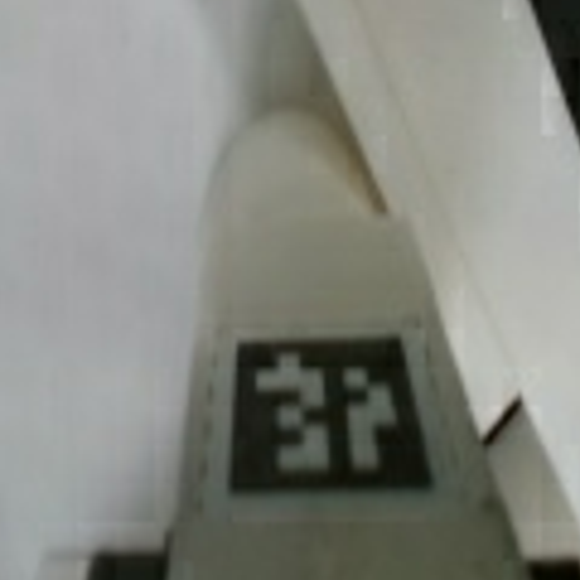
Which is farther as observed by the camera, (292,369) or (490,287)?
(490,287)

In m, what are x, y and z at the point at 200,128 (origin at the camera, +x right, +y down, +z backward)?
(-0.016, -0.017, -0.138)

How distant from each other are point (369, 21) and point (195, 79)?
3.8 cm

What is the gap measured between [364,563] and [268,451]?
0.49 inches

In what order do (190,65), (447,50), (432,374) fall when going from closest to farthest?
(432,374)
(447,50)
(190,65)

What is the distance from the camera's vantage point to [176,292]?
14.5 cm

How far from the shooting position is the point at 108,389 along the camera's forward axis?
148mm

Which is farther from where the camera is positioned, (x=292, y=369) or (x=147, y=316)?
(x=147, y=316)

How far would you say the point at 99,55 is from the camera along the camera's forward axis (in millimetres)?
133

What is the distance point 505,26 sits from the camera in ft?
0.373

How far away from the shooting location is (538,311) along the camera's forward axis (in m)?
0.126

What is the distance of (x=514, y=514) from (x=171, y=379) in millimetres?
71

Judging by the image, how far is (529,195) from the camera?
0.121 metres

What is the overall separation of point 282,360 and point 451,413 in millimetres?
18

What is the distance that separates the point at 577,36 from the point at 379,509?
0.098 meters

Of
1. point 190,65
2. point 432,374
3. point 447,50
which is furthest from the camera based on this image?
point 190,65

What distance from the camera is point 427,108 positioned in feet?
0.379

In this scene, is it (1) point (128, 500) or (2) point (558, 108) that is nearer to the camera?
(2) point (558, 108)

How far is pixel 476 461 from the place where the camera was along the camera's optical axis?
0.073m

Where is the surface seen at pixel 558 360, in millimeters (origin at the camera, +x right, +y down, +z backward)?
(45, 7, -129)

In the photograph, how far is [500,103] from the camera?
0.383ft

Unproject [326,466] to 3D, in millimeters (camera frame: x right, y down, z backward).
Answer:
(3, 9, -73)
